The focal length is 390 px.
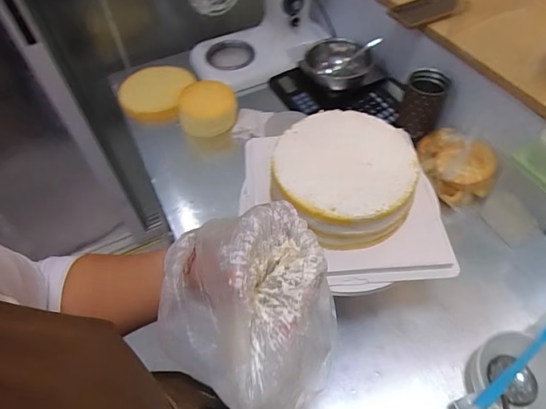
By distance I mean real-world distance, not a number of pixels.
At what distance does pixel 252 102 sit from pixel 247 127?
158 mm

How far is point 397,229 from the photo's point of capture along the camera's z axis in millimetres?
521

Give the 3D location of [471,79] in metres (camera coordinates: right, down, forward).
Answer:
(0.380, -0.240, 0.750)

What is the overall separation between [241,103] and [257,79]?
76mm

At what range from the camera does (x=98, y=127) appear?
4.829 feet

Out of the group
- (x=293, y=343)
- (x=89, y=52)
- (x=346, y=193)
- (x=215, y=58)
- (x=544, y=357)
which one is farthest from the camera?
(x=89, y=52)

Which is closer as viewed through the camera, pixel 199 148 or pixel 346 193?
pixel 346 193

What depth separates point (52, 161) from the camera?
4.860 ft

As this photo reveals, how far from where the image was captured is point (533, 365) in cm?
56.2

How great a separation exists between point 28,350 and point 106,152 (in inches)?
52.45

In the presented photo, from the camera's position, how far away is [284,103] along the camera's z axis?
1003 mm

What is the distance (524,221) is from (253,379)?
0.61m

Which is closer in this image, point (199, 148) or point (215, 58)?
point (199, 148)

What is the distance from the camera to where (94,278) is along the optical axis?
404 mm

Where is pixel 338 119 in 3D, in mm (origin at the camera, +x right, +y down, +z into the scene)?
(94, -121, 558)

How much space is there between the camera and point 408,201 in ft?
1.61

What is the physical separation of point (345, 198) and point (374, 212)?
0.04m

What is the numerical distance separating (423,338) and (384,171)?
11.28 inches

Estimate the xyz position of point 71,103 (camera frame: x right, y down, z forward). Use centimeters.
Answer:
(-61.1, -30.7, 118.8)

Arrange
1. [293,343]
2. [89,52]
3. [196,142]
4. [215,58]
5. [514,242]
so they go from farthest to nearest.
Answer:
[89,52], [215,58], [196,142], [514,242], [293,343]

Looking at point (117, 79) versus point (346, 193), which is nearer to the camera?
point (346, 193)

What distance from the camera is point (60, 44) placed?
3.999ft

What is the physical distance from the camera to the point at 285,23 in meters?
1.06
